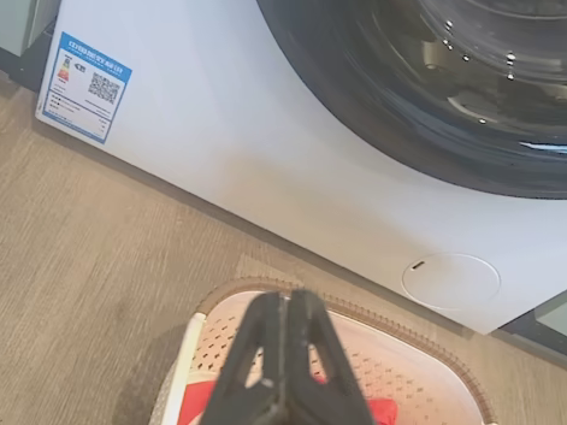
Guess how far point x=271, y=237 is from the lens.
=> 720 millimeters.
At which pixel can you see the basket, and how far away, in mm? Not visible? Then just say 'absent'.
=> x=437, y=396, 544 millimeters
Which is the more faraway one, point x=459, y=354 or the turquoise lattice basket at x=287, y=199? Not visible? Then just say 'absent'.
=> absent
